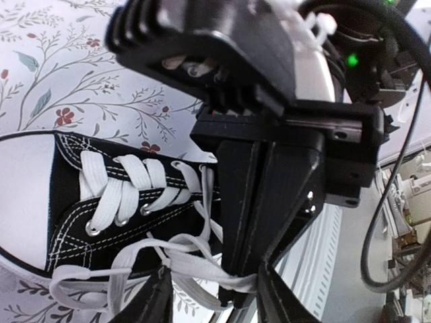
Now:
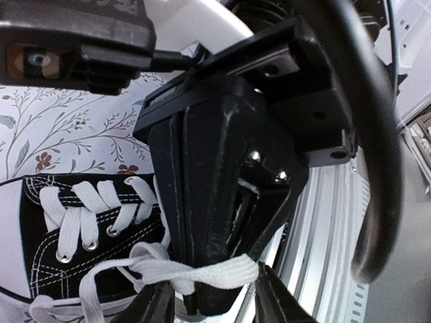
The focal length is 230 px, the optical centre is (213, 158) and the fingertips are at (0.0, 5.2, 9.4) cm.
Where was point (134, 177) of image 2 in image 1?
[180, 162]
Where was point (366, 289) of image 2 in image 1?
[327, 289]
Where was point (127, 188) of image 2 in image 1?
[176, 172]
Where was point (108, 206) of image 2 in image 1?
[152, 185]
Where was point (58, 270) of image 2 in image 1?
[84, 243]
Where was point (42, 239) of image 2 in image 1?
[75, 208]
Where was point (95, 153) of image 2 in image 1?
[121, 123]
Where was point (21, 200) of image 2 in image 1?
[54, 159]
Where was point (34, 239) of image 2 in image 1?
[63, 205]
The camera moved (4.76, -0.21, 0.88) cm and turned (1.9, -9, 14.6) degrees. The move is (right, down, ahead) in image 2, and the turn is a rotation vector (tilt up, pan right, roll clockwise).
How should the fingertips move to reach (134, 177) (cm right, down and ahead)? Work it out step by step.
Match in image 1: (180, 162)
Lens distortion: small
With the camera's turn undone = (180, 162) rotated by (-1.9, 9, -14.6) degrees = (219, 173)
Shift in x = 219 - 134 = 85 px
Pixels from centre = 219 - 213 = 6 px
Depth = (focal length × move right - pixels from centre × move ahead) / shift = (230 × 4.76 - 6 × 0.88) / 85 = (1094.8 - 5.28) / 85 = 1089.52 / 85 = 12.8 cm
Right of the camera ≈ -4.6 cm
Down from the camera ≈ 1.1 cm
From the fingertips = (right, down, depth) - fingertips = (-4.6, 1.1, 12.8) - (0.0, 5.2, 9.4) = (-4.6, -4.1, 3.4) cm
Between the fingers? no
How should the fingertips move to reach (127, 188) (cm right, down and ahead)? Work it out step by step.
Match in image 1: (176, 172)
Lens distortion: small
With the camera's turn undone = (176, 172) rotated by (-1.9, 9, -14.6) degrees = (218, 184)
Shift in x = 218 - 127 = 91 px
Pixels from centre = 218 - 213 = 5 px
Depth = (focal length × move right - pixels from centre × move ahead) / shift = (230 × 4.76 - 5 × 0.88) / 91 = (1094.8 - 4.4) / 91 = 1090.4 / 91 = 12.0 cm
Right of the camera ≈ -4.7 cm
Down from the camera ≈ 1.6 cm
From the fingertips = (right, down, depth) - fingertips = (-4.7, 1.6, 12.0) - (0.0, 5.2, 9.4) = (-4.7, -3.6, 2.6) cm
Between the fingers? no
